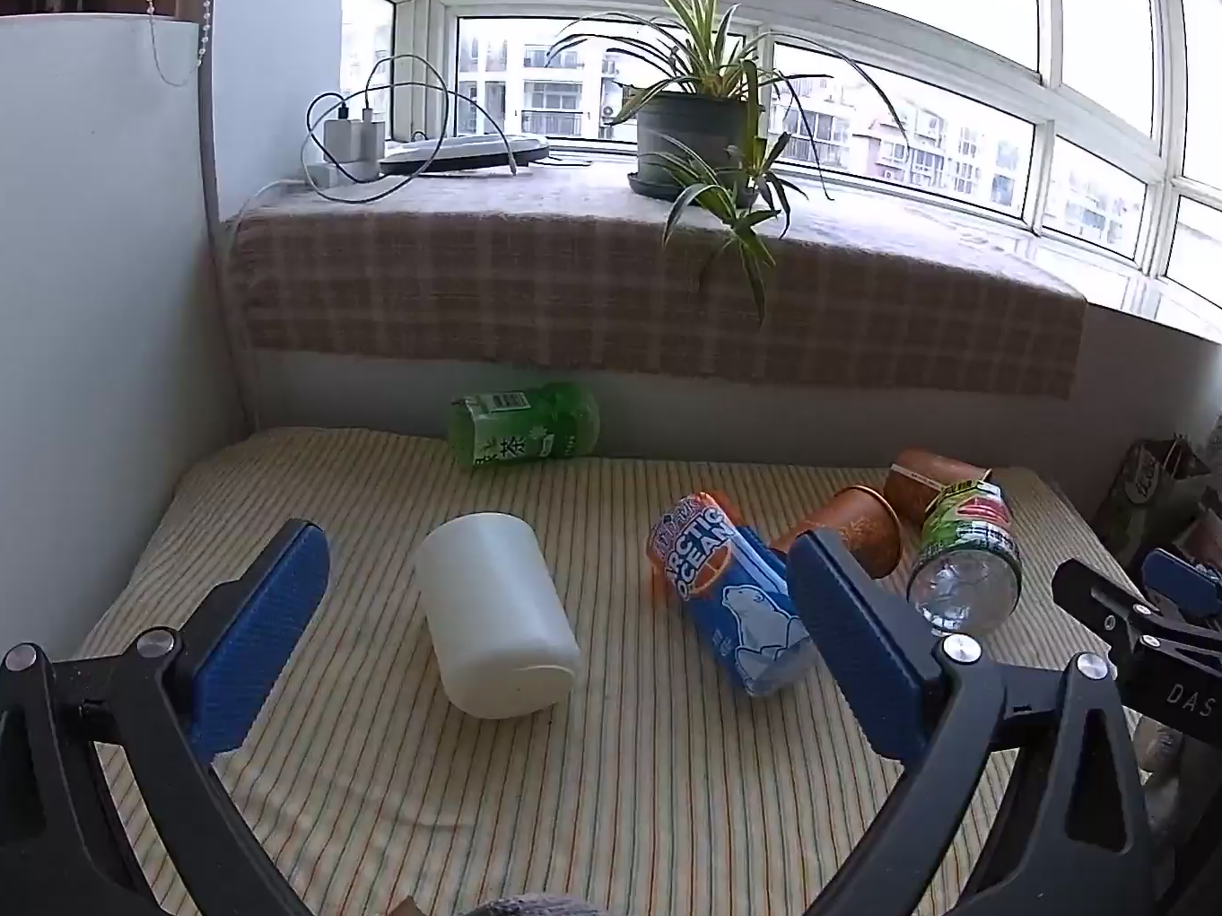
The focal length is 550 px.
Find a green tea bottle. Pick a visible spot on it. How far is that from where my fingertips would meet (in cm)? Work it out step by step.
Where the fingertips would meet: at (552, 521), depth ≈ 13.1 cm
Green tea bottle: at (553, 422), depth ≈ 44.3 cm
Ahead = object depth - fingertip depth = 44.3 - 13.1 = 31.2 cm
Right of the fingertips ≈ 0.0 cm
Down from the fingertips ≈ 0.1 cm
Straight-line distance = √(ahead² + right² + down²) = √(31.2² + 0.0² + 0.1²) = 31.2 cm
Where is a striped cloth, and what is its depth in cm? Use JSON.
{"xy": [687, 806], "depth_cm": 20.4}
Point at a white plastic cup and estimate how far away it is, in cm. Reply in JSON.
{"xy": [508, 657], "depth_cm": 22.6}
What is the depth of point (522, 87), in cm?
107.3
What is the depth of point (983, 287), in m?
0.419
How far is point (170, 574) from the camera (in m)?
0.300
